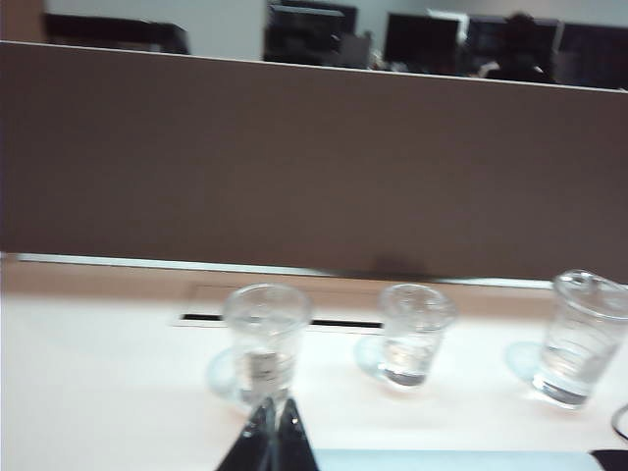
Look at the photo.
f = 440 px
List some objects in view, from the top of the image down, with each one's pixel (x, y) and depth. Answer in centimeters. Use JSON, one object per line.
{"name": "black office chair", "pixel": [93, 31], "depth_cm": 108.0}
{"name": "clear plastic cup", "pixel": [416, 317], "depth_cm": 51.1}
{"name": "clear plastic cup", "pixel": [266, 322], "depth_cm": 45.9}
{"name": "clear plastic cup", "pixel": [589, 324], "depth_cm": 48.3}

